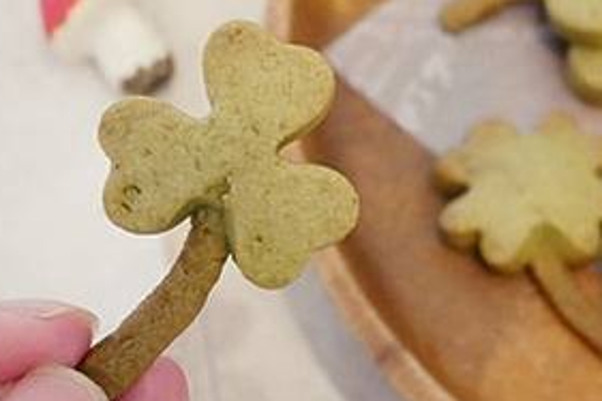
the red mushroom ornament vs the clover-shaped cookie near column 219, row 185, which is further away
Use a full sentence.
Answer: Seen from the camera, of the red mushroom ornament and the clover-shaped cookie near column 219, row 185 the further one is the red mushroom ornament.
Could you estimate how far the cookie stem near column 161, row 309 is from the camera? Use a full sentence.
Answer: The range from the camera to the cookie stem near column 161, row 309 is 21.3 cm.
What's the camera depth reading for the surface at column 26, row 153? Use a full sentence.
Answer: The range from the camera to the surface at column 26, row 153 is 30.0 cm.
